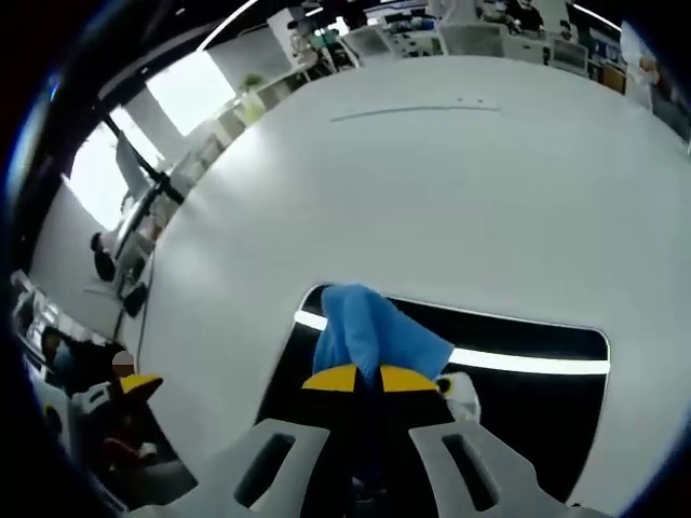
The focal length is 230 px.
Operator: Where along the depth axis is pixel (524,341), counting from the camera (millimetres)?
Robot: Maybe 105 millimetres.
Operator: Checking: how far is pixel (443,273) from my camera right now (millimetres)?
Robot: That's 153 millimetres.
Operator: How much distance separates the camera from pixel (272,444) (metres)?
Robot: 0.049 metres or so.
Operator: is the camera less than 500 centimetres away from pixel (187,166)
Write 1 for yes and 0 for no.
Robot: 1
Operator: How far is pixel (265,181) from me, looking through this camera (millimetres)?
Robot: Looks like 319 millimetres.
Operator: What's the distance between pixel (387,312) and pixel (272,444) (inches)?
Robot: About 3.7 inches.
